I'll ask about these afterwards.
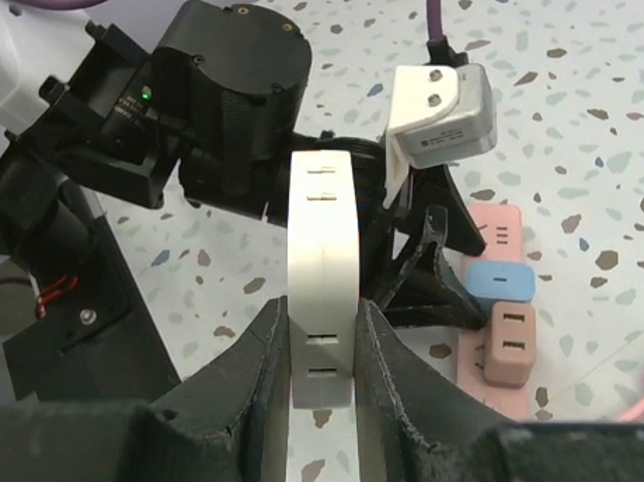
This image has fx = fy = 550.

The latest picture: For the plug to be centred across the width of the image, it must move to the left.
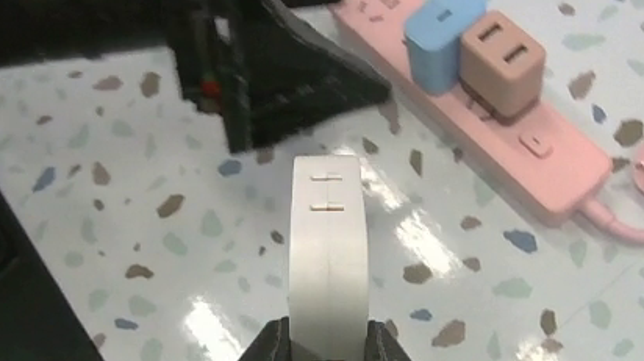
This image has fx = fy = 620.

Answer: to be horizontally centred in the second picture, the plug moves left.
